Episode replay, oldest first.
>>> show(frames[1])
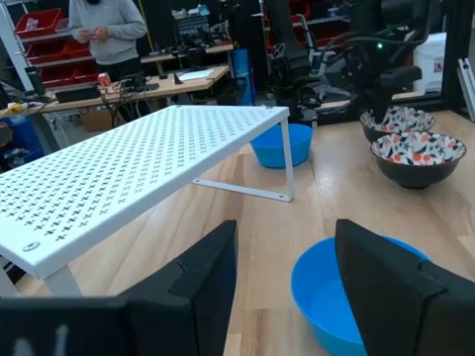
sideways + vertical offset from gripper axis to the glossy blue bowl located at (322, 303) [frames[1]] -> 4.6 cm right; 14.8 cm down
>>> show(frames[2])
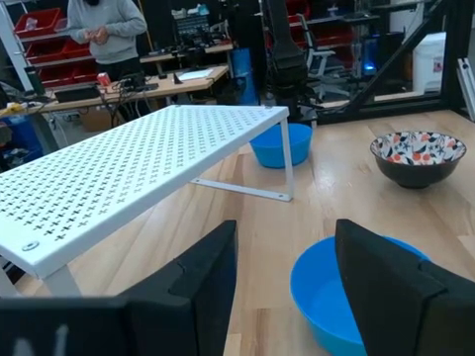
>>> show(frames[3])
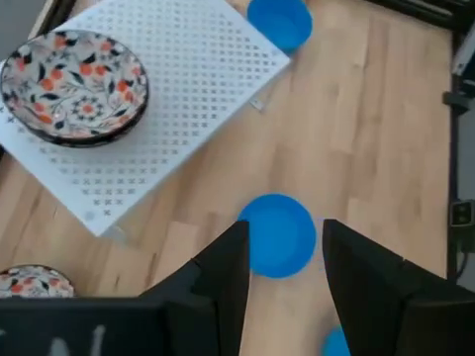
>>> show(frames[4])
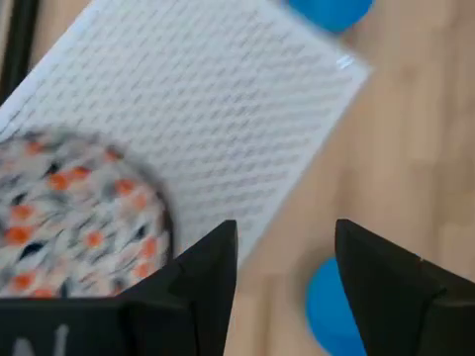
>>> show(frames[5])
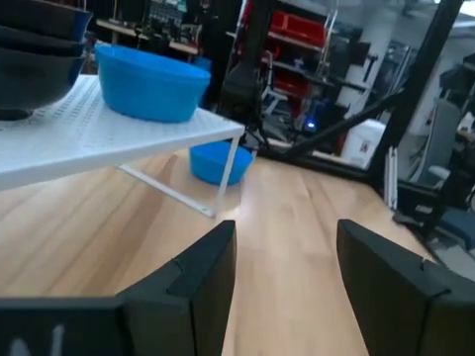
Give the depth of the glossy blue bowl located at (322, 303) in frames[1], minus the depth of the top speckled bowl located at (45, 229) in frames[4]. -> 9.4 cm
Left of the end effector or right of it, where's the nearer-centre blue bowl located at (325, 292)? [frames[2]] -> Right
